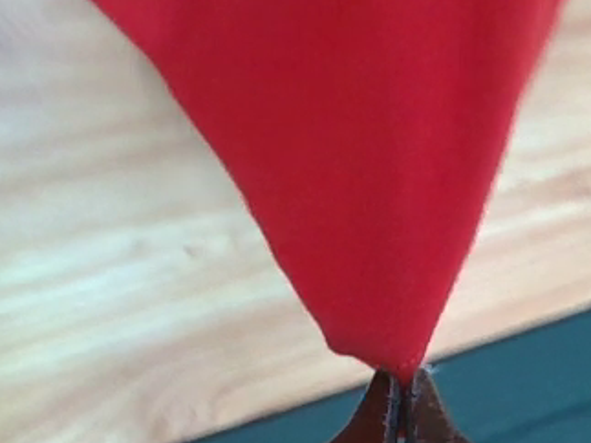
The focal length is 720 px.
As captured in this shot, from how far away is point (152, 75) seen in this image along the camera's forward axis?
24.2 cm

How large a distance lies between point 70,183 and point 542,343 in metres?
0.208

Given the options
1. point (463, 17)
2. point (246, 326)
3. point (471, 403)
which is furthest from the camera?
point (471, 403)

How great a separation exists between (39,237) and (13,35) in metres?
0.065

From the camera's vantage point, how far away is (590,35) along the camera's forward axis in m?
0.264

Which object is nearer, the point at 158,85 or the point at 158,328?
the point at 158,85

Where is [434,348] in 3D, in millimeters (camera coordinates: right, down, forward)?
(61, 56, 306)

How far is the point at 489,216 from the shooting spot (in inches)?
11.23

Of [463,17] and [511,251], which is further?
[511,251]

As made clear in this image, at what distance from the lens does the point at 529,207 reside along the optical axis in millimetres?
287

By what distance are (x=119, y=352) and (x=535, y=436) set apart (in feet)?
0.653

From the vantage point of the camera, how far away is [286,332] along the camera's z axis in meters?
0.287

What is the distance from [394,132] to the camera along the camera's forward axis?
21.9 centimetres

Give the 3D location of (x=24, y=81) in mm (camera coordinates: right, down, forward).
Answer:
(-81, -42, 237)

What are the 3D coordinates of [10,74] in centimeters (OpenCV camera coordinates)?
(-8.5, -4.4, 23.5)

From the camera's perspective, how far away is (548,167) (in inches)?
11.09

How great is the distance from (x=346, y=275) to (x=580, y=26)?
0.134 meters

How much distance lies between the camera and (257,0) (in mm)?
233

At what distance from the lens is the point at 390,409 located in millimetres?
115

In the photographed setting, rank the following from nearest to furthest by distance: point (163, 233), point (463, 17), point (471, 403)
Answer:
1. point (463, 17)
2. point (163, 233)
3. point (471, 403)

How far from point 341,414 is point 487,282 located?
0.281 feet

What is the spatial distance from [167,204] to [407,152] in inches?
3.49

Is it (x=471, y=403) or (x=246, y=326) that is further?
(x=471, y=403)
